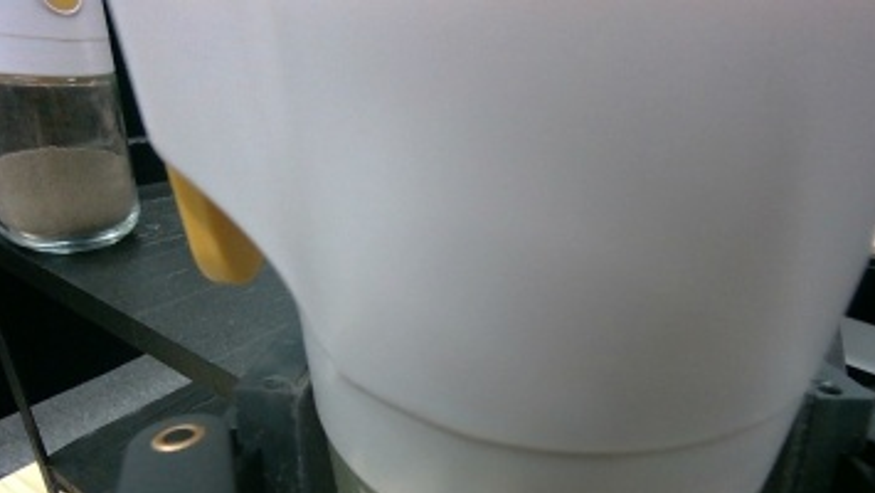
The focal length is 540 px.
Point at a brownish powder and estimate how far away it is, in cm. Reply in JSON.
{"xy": [57, 191], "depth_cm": 23.8}
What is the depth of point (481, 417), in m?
0.054
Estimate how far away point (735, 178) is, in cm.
4.1
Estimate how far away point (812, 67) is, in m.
0.038
